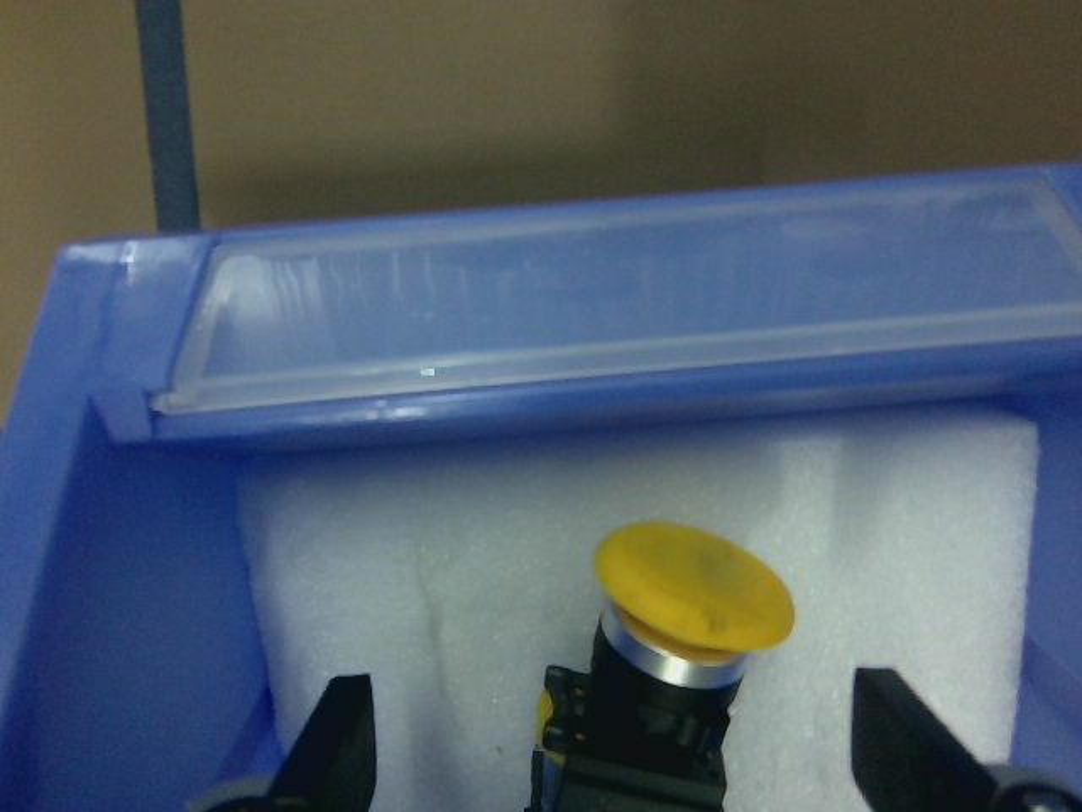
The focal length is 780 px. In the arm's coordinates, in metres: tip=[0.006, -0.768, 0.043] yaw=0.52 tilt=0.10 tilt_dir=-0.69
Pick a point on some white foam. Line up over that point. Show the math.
White foam: at (430, 567)
Going straight down, the gripper lands at: (606, 690)
Offset right in the picture: about -0.036 m
Offset up in the picture: about 0.022 m
Picture right, in the arm's axes = (cos(yaw), sin(yaw)) = (cos(0.52), sin(0.52)) = (0.868, 0.497)
Picture up, in the arm's axes = (-sin(yaw), cos(yaw)) = (-0.497, 0.868)
Move = offset right * picture right + offset up * picture up = -0.036 * (0.868, 0.497) + 0.022 * (-0.497, 0.868) = (-0.042, 0.001) m
New position = tip + move = (0.006, -0.768) + (-0.042, 0.001) = (-0.036, -0.767) m
Distance to move = sqrt((-0.042)^2 + 0.001^2) = 0.042 m
Already lined up (within 0.02 m)? 0.042 >= 0.02, so no
